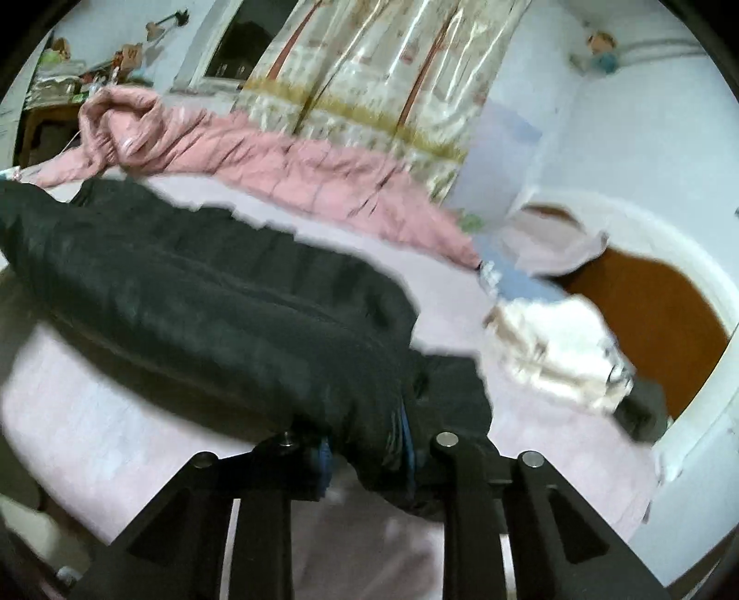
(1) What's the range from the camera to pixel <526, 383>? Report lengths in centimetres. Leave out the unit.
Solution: 38.1
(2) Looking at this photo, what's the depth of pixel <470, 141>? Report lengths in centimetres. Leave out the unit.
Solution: 126.5
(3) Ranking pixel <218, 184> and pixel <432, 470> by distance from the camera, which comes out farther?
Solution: pixel <218, 184>
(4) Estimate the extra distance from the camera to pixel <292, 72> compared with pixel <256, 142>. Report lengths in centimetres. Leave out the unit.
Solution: 23.5
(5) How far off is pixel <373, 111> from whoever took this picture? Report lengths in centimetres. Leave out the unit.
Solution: 109.3
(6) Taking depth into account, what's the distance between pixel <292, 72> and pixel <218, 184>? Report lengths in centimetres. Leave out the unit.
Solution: 84.9
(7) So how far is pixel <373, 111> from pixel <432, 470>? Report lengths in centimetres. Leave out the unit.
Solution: 142.2
